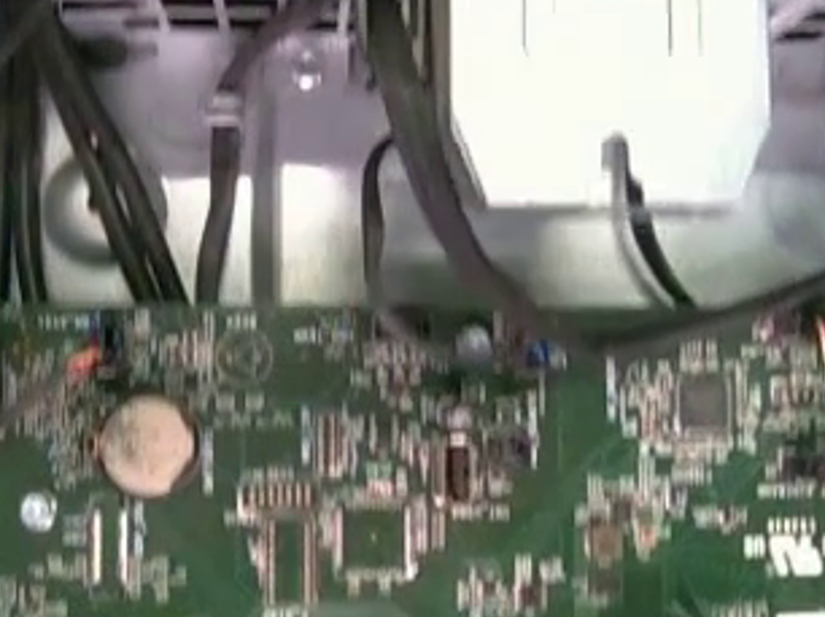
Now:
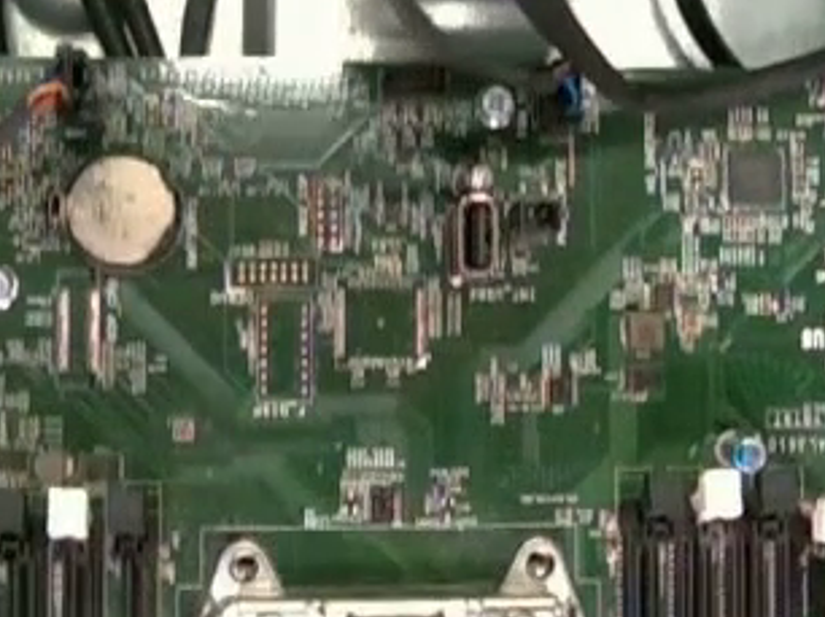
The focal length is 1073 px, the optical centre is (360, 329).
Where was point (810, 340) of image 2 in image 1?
[751, 548]
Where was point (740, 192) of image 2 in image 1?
[690, 417]
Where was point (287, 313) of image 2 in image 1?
[291, 531]
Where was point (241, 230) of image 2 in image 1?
[251, 457]
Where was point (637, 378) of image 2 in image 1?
[599, 584]
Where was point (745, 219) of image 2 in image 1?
[695, 442]
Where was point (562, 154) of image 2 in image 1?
[533, 388]
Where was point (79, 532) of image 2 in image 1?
out of view
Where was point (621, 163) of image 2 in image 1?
[586, 394]
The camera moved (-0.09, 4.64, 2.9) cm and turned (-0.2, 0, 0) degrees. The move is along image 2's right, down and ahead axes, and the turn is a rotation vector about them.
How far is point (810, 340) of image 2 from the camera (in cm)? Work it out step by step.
Match in image 1: (751, 548)
Lens distortion: small
Without the rotation = (751, 548) rotated by (0.2, 0, 0) degrees = (751, 544)
Shift in y = 544 − 340 = 204 px
Pixels from centre = 544 − 329 = 215 px
Depth = (focal length × move down − pixels from centre × move ahead) ÷ shift = (1073 × 4.64 − 215 × 2.9) ÷ 204 = (4978.72 − 623.5) ÷ 204 = 4355.22 ÷ 204 = 21.3 cm
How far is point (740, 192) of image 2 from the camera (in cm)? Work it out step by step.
Match in image 1: (690, 417)
Lens distortion: small
Without the rotation = (690, 417) rotated by (0.2, 0, 0) degrees = (690, 413)
Shift in y = 413 − 192 = 221 px
Pixels from centre = 413 − 329 = 84 px
Depth = (focal length × move down − pixels from centre × move ahead) ÷ shift = (1073 × 4.64 − 84 × 2.9) ÷ 221 = (4978.72 − 243.6) ÷ 221 = 4735.12 ÷ 221 = 21.4 cm
